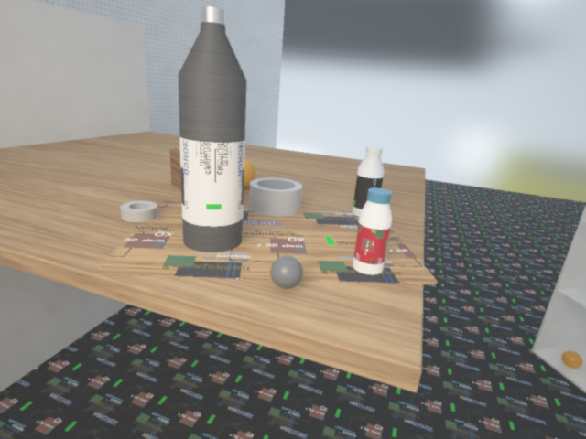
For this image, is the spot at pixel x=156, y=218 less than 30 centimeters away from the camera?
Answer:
No
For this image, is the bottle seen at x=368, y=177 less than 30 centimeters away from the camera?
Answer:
No
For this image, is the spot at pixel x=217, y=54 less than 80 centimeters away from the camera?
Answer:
Yes
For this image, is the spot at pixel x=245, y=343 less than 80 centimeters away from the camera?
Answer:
No
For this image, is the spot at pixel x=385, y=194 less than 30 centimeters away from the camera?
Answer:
No
